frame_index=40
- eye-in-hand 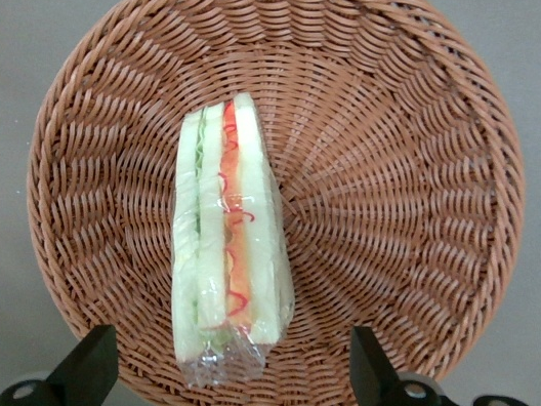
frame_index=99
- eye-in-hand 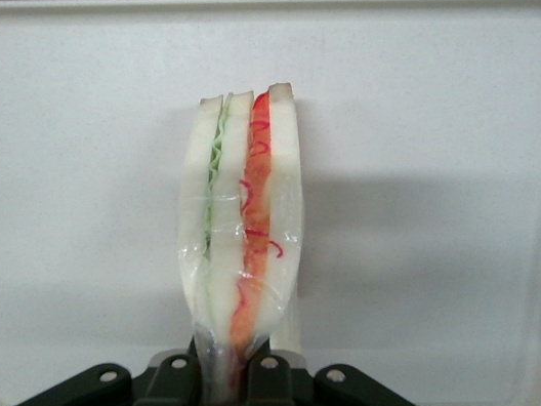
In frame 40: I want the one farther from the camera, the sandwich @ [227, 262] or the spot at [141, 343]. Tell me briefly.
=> The spot at [141, 343].
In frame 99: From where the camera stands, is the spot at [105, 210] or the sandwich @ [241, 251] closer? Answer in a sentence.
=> The sandwich @ [241, 251] sits closer.
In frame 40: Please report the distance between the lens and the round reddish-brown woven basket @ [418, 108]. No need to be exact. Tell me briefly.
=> Around 25 cm.
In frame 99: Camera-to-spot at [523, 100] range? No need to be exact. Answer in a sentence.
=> It's about 22 cm away.
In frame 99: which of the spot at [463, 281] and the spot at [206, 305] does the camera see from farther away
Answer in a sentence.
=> That would be the spot at [463, 281].
